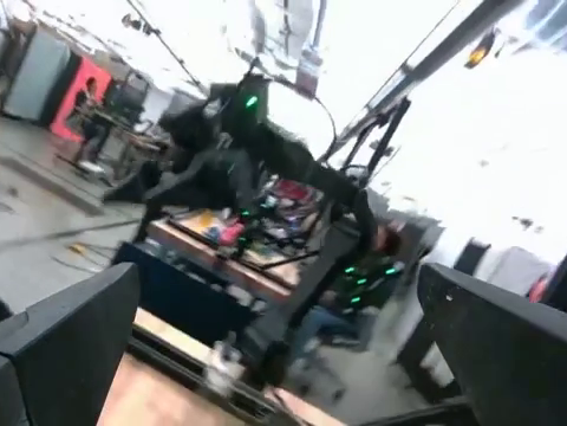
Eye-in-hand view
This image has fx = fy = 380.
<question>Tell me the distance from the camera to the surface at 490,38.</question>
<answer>approximately 9.7 ft</answer>
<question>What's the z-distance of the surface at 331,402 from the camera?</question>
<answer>approximately 9.2 ft</answer>
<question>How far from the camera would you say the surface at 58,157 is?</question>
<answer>approximately 17.4 ft</answer>
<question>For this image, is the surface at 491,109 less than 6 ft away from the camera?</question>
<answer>no</answer>
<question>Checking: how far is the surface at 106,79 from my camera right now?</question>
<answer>approximately 16.8 ft</answer>
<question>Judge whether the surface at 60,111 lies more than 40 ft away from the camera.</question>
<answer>no</answer>
